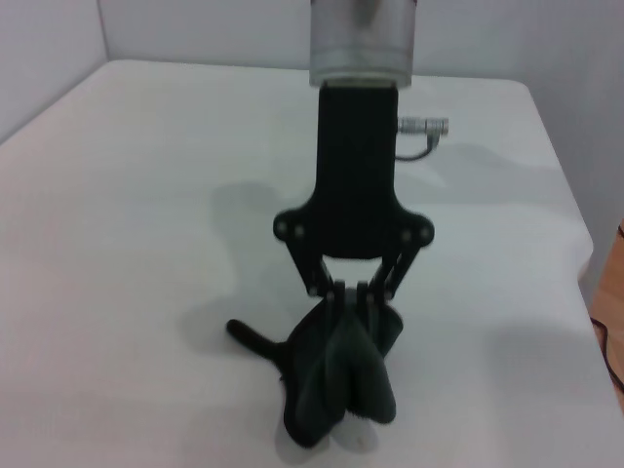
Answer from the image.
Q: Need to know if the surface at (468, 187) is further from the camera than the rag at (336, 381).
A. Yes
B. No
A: A.
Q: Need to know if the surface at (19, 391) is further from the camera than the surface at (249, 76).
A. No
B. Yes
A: A.
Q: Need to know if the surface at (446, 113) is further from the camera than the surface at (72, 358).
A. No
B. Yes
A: B.
